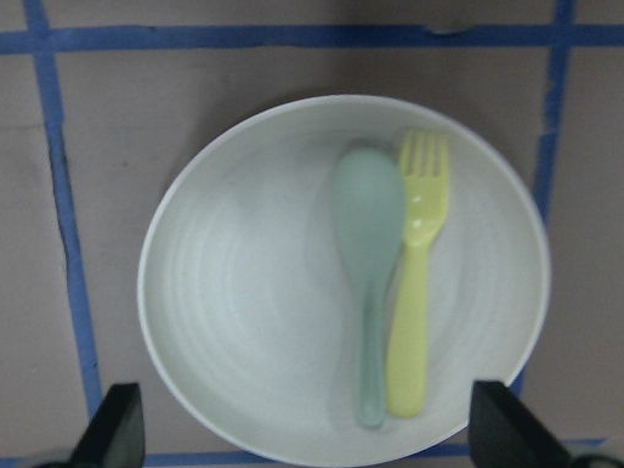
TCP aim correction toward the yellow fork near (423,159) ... right 6 centimetres and up 6 centimetres
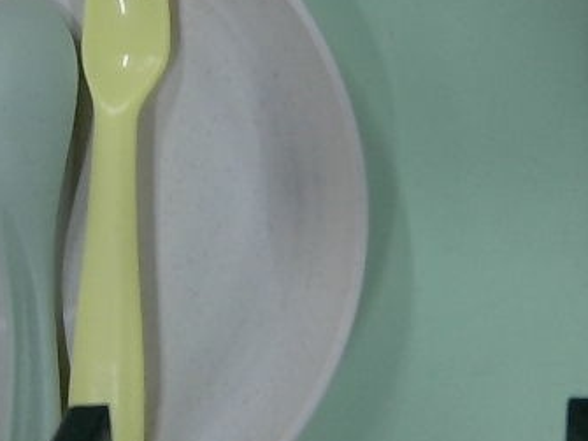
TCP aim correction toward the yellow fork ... left 5 centimetres and up 8 centimetres
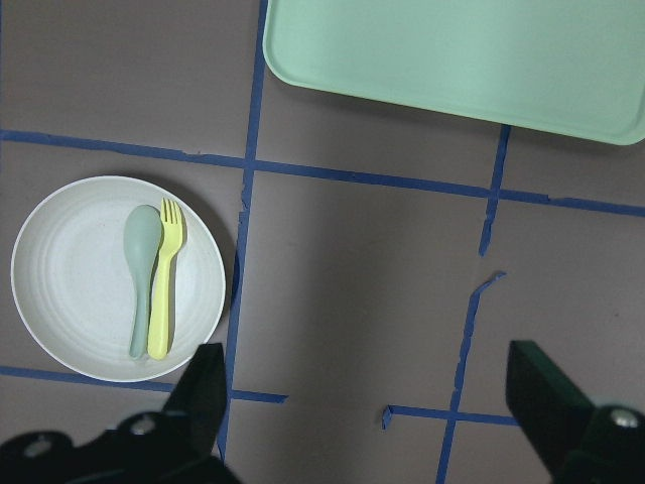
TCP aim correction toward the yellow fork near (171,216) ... left 17 centimetres and up 0 centimetres
